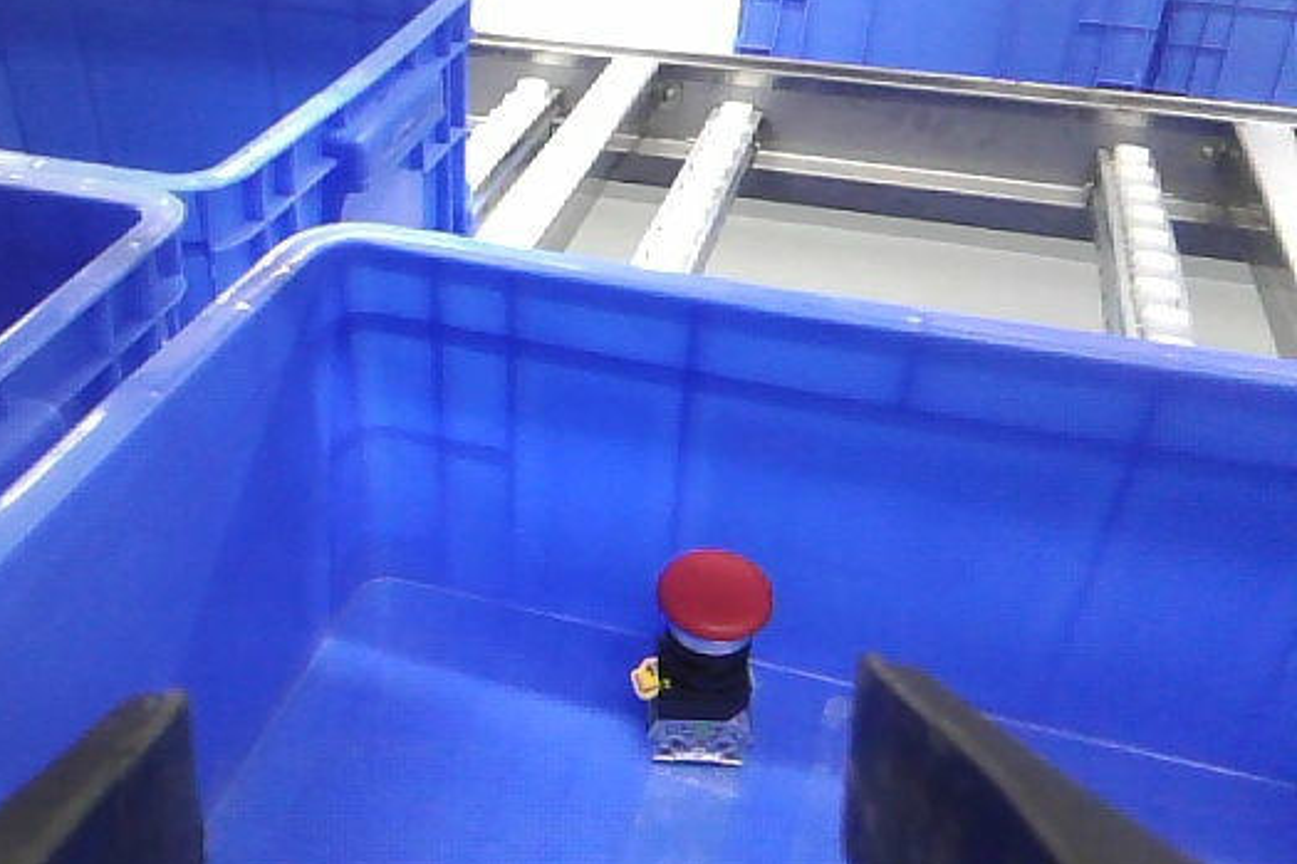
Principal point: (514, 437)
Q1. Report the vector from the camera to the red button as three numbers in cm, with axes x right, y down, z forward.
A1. (6.5, 5.1, 38.8)

